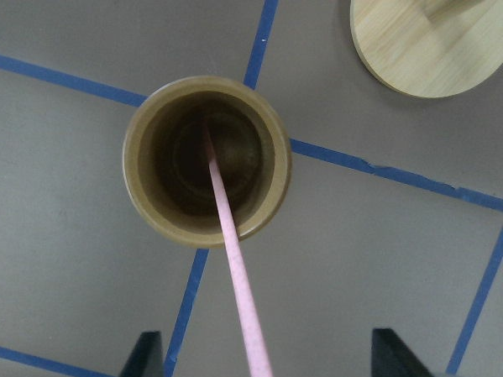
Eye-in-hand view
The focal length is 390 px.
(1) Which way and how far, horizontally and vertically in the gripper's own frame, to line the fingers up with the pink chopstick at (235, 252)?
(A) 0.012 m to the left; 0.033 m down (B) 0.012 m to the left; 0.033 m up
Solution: B
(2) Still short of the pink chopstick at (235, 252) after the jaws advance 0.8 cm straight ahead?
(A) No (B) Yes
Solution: B
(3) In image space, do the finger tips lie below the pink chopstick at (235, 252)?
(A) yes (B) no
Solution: A
